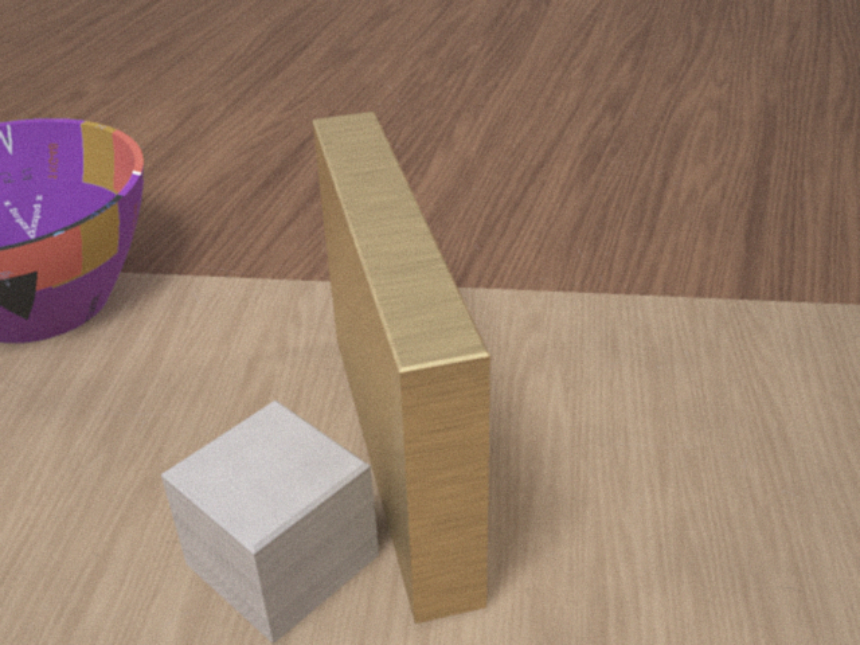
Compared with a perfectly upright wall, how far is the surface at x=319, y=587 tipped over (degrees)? 0
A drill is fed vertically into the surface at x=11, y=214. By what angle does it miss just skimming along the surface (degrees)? 27
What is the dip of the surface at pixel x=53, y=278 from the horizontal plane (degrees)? 68
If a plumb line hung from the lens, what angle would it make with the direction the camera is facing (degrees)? 53
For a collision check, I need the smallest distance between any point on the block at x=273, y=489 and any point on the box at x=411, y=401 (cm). 0.6
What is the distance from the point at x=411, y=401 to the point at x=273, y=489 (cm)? 6.6
